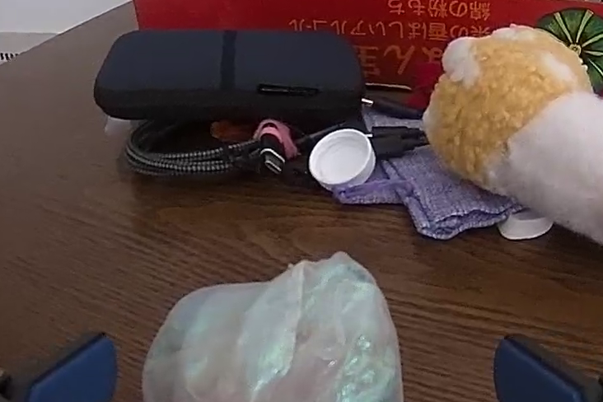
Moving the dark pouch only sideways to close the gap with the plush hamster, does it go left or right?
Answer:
right
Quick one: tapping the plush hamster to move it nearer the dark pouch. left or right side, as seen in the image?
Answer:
right
